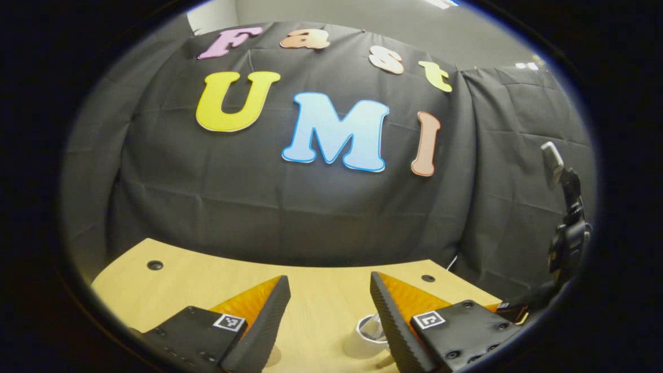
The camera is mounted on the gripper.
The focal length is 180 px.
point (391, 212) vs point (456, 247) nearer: Point (391, 212).
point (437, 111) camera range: 837 millimeters.
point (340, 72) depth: 709 millimeters.
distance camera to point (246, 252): 644 millimeters.
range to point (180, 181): 566 millimeters.
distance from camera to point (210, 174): 607 millimeters.
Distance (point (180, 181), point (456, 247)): 1568 millimeters.
